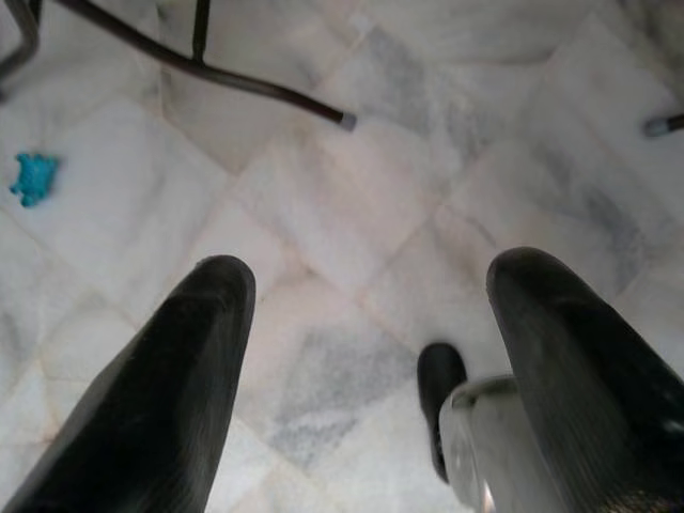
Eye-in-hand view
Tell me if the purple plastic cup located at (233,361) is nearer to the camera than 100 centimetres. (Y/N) I can't tell, because I don't see any purple plastic cup.
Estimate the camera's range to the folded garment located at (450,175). I don't see the folded garment anywhere in the frame.
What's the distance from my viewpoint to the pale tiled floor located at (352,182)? Around 66 centimetres.
